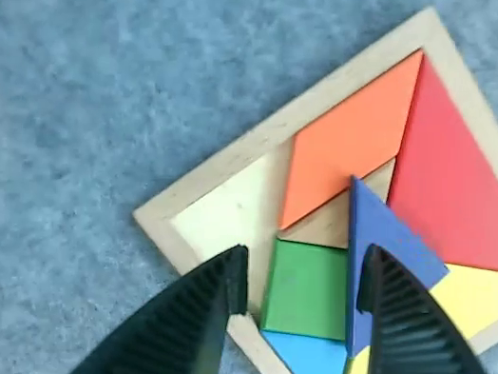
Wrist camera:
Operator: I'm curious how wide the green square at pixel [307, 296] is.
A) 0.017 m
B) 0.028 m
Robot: B)
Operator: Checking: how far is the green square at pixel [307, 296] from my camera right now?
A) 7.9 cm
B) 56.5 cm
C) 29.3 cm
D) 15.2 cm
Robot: D)
